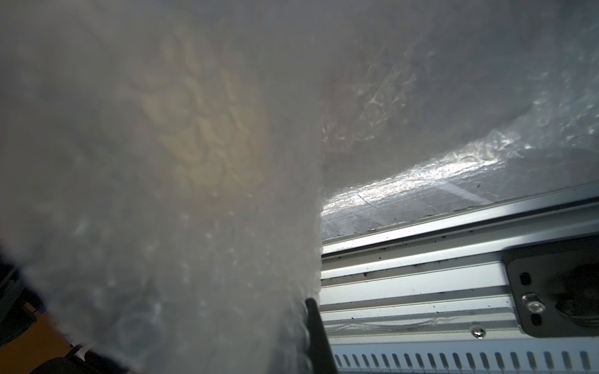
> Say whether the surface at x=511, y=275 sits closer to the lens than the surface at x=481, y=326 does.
Yes.
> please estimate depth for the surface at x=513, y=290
17.8 cm.
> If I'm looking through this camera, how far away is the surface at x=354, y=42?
16.6 cm.
